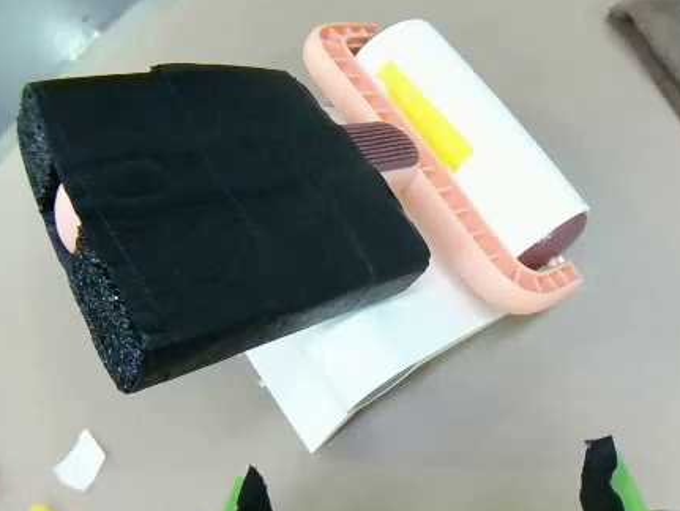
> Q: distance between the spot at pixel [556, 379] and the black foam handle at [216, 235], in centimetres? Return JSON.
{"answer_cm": 16.4}
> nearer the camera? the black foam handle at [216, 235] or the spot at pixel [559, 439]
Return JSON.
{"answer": "black foam handle at [216, 235]"}
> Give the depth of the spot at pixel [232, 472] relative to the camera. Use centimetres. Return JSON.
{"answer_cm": 24.6}
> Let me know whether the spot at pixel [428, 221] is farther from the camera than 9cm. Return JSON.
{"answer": true}
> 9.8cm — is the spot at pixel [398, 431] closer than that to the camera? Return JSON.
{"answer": false}
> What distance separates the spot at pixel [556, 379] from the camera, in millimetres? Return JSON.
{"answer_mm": 221}
